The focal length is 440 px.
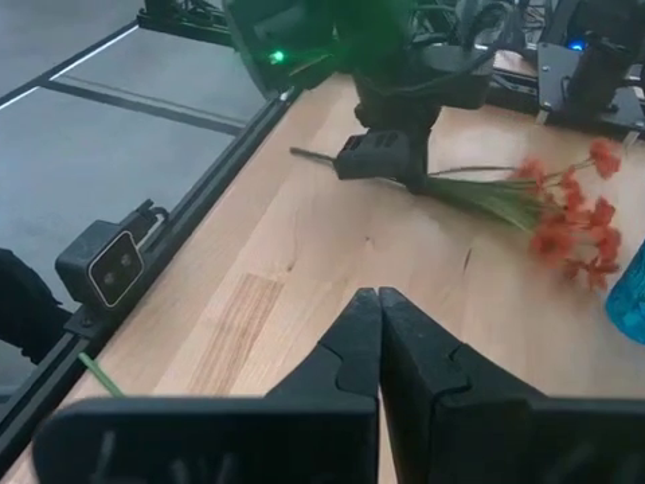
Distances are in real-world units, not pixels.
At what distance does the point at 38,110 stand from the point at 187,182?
2.750 ft

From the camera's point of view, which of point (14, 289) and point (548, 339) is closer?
point (548, 339)

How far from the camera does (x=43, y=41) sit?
90.85 inches

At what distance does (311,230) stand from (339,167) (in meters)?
0.07

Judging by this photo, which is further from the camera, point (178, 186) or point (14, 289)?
point (178, 186)

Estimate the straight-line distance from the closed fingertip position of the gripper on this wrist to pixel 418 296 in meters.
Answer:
0.24

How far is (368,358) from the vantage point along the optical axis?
7.1 centimetres

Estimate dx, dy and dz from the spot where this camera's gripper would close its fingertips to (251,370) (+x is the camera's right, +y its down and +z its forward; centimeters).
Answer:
(-6.0, 6.8, 18.5)

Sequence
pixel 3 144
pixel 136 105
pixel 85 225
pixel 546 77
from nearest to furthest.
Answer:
pixel 546 77
pixel 85 225
pixel 3 144
pixel 136 105

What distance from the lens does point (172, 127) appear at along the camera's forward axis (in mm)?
1837

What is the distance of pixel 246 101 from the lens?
2.01m

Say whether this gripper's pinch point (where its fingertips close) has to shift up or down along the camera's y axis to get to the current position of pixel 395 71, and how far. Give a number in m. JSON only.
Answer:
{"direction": "up", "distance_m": 0.152}

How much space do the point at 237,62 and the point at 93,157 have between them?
949 mm

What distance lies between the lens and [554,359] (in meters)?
0.31

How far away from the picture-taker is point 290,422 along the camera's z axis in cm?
3.4

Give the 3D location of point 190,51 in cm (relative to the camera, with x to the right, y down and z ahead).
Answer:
(-70.1, -100.9, 231.6)

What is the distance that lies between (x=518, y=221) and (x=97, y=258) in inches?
13.89

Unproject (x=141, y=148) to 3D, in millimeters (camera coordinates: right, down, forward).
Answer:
(-713, -369, 1733)

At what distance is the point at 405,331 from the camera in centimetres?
8.0

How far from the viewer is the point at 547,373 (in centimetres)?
30.5

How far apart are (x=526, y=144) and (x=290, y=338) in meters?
0.37

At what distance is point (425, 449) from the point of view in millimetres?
65

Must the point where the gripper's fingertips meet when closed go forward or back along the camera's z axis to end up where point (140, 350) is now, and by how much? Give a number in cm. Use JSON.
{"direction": "forward", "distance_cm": 19.1}

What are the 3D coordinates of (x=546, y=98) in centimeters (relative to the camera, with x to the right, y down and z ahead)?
(27.5, -17.6, 52.7)

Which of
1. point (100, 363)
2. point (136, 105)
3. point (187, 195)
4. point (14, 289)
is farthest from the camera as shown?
point (136, 105)

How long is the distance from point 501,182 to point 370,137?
16.5 centimetres

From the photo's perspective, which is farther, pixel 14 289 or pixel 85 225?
pixel 85 225
